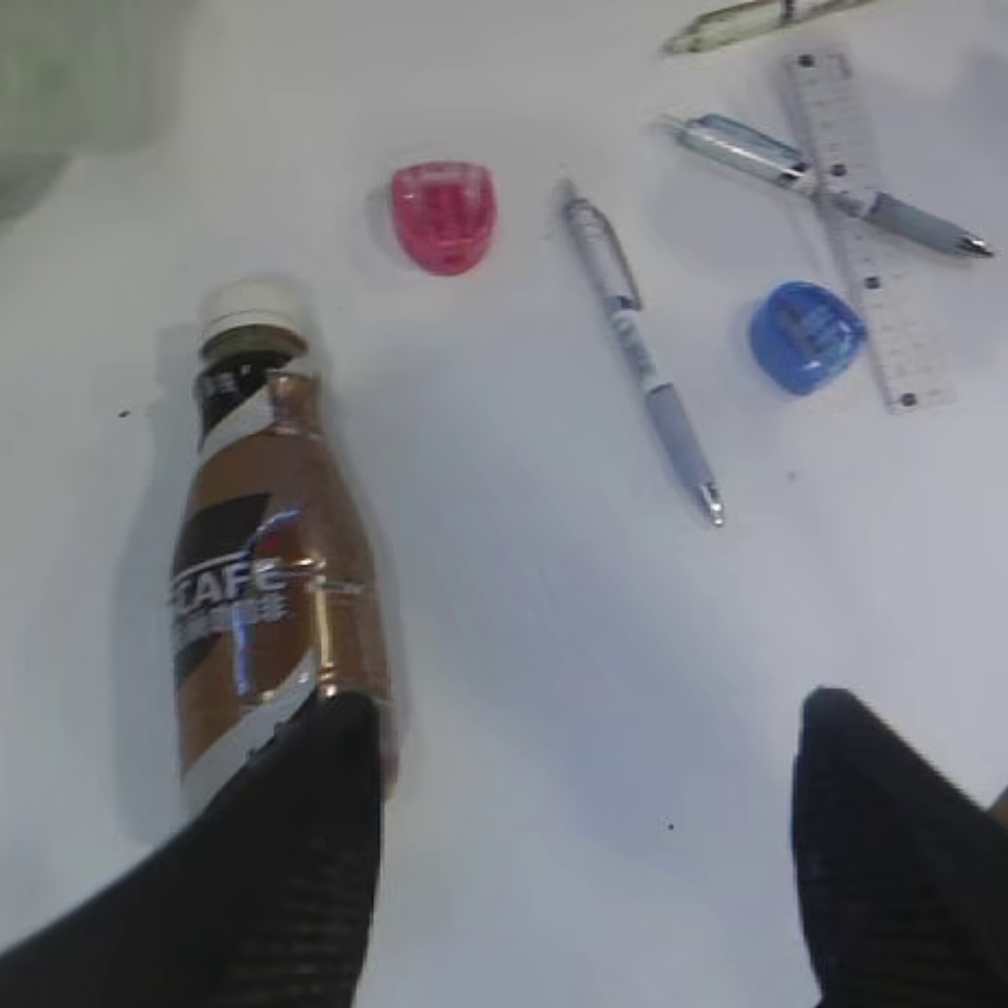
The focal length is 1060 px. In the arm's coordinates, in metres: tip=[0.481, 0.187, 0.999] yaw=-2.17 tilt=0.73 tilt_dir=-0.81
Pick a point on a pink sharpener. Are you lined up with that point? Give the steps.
Pink sharpener: at (442, 200)
Spot straight below the gripper: (440, 833)
Offset right in the picture ≈ -0.013 m
Offset up in the picture ≈ 0.218 m
Picture right, in the arm's axes = (cos(yaw), sin(yaw)) = (cos(-2.17), sin(-2.17)) = (-0.564, -0.826)
Picture up, in the arm's axes = (-sin(yaw), cos(yaw)) = (0.826, -0.564)
Move = offset right × picture right + offset up × picture up = -0.013 × (-0.564, -0.826) + 0.218 × (0.826, -0.564) = (0.187, -0.112) m
Goal = tip + move = (0.481, 0.187) + (0.187, -0.112) = (0.668, 0.075) m
Distance to move = √(0.187² + (-0.112)²) = 0.218 m
Lined up (within 0.02 m)? 0.218 ≥ 0.02, so no
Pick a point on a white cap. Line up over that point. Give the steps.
White cap: at (253, 303)
Spot straight below the gripper: (440, 833)
Offset right in the picture ≈ -0.070 m
Offset up in the picture ≈ 0.156 m
Picture right, in the arm's axes = (cos(yaw), sin(yaw)) = (cos(-2.17), sin(-2.17)) = (-0.564, -0.826)
Picture up, in the arm's axes = (-sin(yaw), cos(yaw)) = (0.826, -0.564)
Move = offset right × picture right + offset up × picture up = -0.070 × (-0.564, -0.826) + 0.156 × (0.826, -0.564) = (0.168, -0.030) m
Goal = tip + move = (0.481, 0.187) + (0.168, -0.030) = (0.649, 0.157) m
Distance to move = √(0.168² + (-0.030)²) = 0.171 m
Lined up already (within 0.02 m)? 0.171 ≥ 0.02, so no
